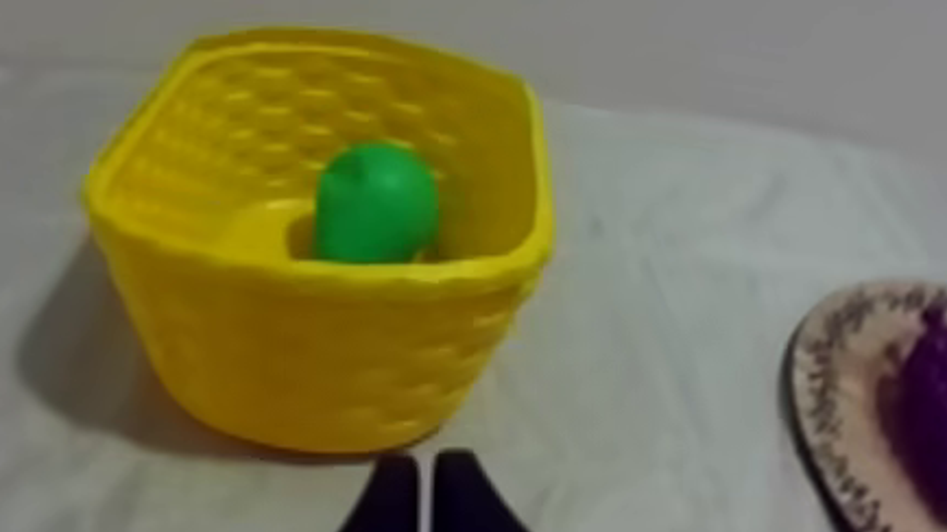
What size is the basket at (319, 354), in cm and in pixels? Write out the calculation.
Actual size: about 18.4 cm
Edge pixels: (86, 181), (528, 291)
Size in pixels = sqrt((528 - 86)^2 + (291 - 181)^2) = 455 px
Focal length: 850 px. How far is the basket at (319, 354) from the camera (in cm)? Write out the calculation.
Depth = focal length * actual size / size in pixels = 850 * 18.4 / 455 = 34.4 cm
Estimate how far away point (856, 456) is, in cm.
39.4
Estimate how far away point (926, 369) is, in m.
0.41
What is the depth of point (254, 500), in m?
0.35
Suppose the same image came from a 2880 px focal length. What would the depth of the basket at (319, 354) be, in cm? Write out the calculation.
Depth = focal length * actual size / size in pixels = 2880 * 18.4 / 455 = 116.5 cm
